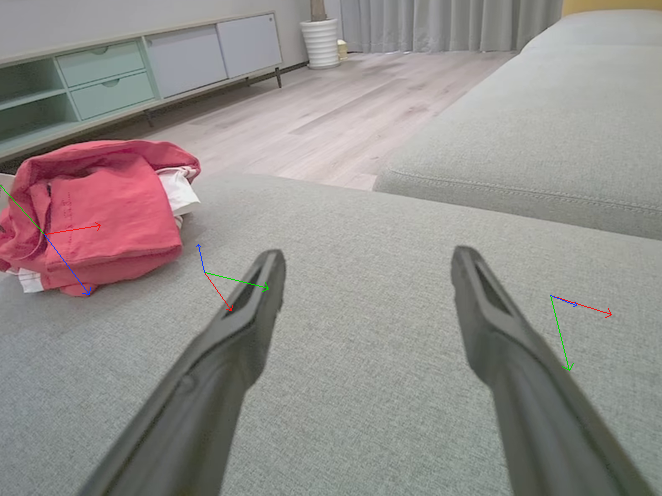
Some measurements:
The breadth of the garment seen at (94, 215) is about 15.3 cm.
